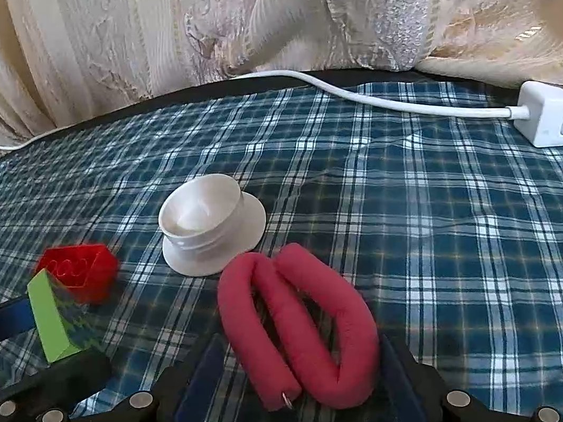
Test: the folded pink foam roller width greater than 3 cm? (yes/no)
yes
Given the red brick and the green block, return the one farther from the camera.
red brick
